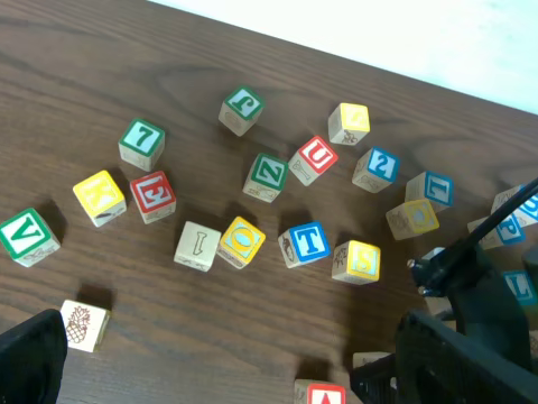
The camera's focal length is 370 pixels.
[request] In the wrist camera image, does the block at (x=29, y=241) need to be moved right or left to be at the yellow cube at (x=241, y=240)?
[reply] right
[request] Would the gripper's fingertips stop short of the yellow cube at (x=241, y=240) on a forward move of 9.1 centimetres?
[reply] yes
